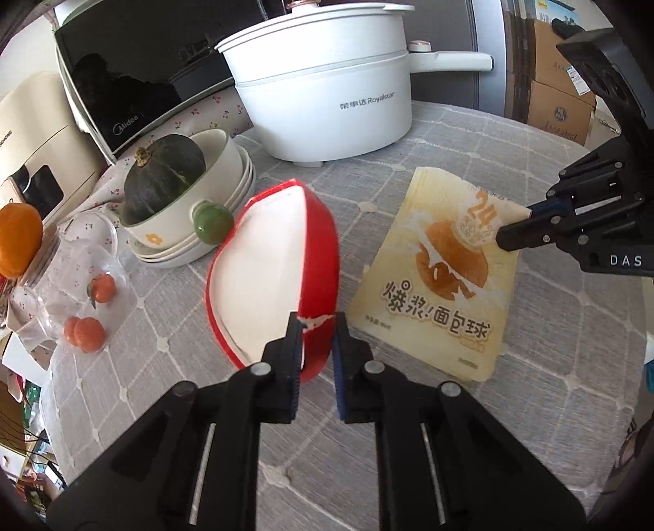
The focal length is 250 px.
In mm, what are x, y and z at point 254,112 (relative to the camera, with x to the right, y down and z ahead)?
(-71, -166, 247)

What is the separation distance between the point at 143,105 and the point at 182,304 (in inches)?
11.01

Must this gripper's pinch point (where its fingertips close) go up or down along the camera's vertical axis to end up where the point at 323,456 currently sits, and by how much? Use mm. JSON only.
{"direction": "down", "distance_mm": 78}

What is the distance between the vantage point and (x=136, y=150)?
0.582 feet

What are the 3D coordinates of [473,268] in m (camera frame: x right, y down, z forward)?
(0.105, 0.007, 0.145)

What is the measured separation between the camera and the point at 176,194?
195mm

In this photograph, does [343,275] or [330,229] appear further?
[343,275]

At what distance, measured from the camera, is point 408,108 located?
25.9 cm

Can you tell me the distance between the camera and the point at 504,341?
121mm

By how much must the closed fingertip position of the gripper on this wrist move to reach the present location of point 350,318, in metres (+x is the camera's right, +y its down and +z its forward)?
(0.022, 0.006, 0.032)

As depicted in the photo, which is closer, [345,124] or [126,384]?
[126,384]

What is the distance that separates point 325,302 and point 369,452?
0.300 ft

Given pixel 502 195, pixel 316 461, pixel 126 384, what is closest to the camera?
pixel 316 461

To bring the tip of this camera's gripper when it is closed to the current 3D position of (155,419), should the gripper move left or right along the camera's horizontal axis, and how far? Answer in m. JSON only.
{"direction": "left", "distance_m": 0.047}

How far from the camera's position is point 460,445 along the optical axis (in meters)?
0.042

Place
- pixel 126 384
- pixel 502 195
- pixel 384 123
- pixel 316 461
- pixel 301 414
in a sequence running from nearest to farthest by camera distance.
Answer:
pixel 316 461 → pixel 301 414 → pixel 126 384 → pixel 502 195 → pixel 384 123

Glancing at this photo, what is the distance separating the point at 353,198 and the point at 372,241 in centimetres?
5.9

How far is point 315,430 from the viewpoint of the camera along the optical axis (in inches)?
4.74

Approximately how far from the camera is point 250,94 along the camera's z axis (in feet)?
0.737

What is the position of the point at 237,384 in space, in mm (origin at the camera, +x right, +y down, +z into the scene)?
(-25, 40, 69)

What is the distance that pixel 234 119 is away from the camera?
1.210 ft

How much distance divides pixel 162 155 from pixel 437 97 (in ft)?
1.899

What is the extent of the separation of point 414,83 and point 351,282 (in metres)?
0.565

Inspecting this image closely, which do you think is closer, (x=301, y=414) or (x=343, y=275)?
(x=301, y=414)

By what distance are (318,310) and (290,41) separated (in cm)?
21.9

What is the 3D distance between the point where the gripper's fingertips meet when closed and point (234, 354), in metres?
0.056

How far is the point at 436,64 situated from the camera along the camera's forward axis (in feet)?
0.844
